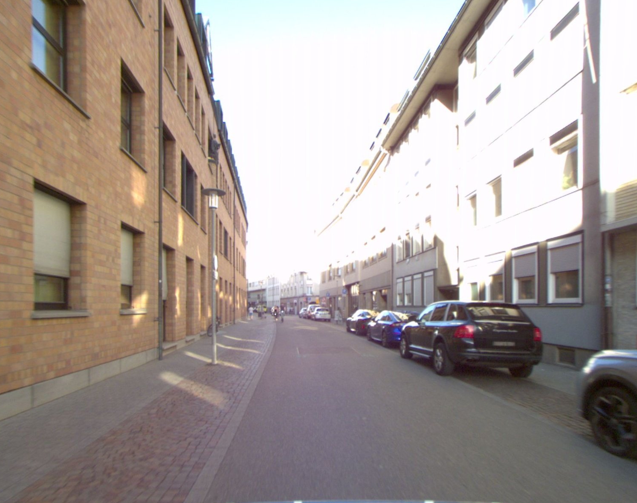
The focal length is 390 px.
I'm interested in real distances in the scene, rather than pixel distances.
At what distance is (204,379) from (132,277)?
3.54 m

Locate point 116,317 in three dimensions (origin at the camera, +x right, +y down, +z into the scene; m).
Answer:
(-4.48, 1.46, 8.16)

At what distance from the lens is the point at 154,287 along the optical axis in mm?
10772

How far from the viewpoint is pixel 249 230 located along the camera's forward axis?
5179cm

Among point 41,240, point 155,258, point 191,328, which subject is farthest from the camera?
point 191,328

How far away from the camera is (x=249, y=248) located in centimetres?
5144

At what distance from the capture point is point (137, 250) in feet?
33.1

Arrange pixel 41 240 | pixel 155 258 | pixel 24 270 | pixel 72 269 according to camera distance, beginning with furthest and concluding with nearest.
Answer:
pixel 155 258, pixel 72 269, pixel 41 240, pixel 24 270

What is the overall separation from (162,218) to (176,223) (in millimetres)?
1583

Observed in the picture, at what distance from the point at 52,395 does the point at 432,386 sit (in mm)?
6986

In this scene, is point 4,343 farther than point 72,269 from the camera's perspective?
No

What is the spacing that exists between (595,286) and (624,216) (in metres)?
1.66

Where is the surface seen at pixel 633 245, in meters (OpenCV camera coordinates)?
(6.10, -0.05, 8.02)

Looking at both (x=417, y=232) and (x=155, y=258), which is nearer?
(x=155, y=258)

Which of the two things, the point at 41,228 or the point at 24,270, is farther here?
the point at 41,228

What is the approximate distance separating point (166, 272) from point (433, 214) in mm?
12102

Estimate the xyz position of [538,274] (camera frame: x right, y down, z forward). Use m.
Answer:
(5.87, 0.68, 10.84)

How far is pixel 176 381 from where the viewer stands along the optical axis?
8.30 m

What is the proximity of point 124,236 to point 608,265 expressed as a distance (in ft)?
36.0

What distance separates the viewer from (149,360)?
32.9ft

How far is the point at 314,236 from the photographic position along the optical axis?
72.1 metres

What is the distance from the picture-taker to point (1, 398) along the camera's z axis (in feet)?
15.7

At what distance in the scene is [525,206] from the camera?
1174 centimetres
